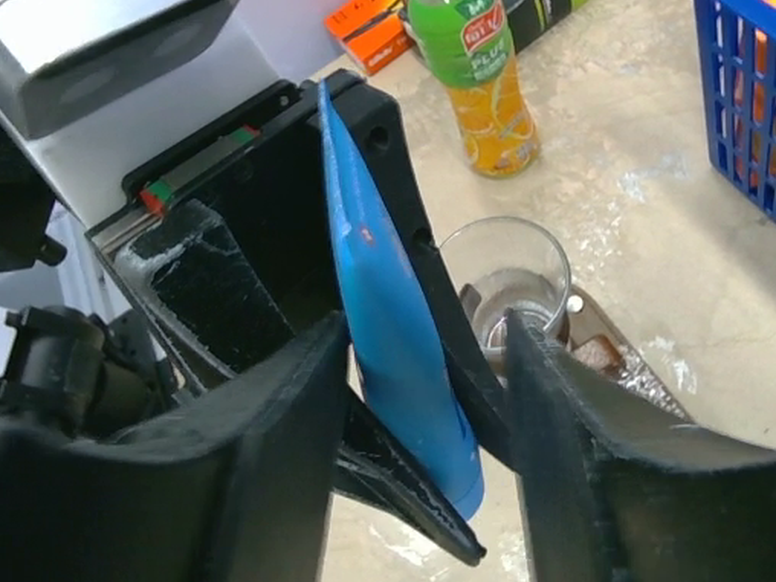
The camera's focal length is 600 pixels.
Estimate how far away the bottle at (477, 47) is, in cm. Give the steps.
Real span: about 6.0 cm
Edge pixels: (427, 62), (510, 38)
Span in pixels = sqrt((510 - 427)^2 + (62 - 38)^2) = 86 px
Distance = focal length * real span / span in pixels = 600 * 6.0 / 86 = 41.9 cm
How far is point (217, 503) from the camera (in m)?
0.06
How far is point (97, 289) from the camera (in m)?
0.61
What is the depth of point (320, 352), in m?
0.12
